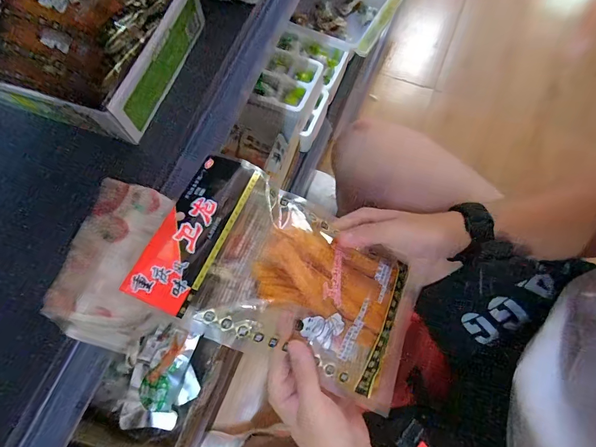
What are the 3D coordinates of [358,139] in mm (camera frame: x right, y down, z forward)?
(75, -103, 432)

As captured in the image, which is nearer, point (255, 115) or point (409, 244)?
point (409, 244)

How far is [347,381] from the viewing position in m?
0.300

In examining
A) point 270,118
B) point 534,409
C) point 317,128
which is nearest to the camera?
point 534,409

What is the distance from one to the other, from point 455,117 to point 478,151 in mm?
178

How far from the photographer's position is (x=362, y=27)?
3.079 ft

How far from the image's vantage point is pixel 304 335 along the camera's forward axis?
0.294m

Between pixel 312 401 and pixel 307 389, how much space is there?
1.1 cm

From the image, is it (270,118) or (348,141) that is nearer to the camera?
(348,141)

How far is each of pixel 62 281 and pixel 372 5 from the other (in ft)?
3.224

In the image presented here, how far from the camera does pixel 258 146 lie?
0.780 metres

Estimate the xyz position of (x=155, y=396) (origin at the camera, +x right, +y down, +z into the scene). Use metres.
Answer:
(-0.225, 0.275, 0.556)

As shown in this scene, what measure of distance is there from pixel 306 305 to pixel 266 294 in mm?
34

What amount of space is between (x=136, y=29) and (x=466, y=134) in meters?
1.252

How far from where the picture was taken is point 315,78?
70.3cm

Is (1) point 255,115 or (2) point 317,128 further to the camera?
(2) point 317,128

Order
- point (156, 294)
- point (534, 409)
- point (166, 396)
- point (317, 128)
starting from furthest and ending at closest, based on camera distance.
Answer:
1. point (317, 128)
2. point (166, 396)
3. point (534, 409)
4. point (156, 294)

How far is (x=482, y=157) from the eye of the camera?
4.448 ft

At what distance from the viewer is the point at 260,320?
0.279m

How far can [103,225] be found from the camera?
0.327m

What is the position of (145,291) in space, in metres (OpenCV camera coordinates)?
(-0.106, 0.047, 0.244)

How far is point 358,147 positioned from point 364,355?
0.809 feet

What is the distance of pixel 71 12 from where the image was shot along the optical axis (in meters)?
0.330
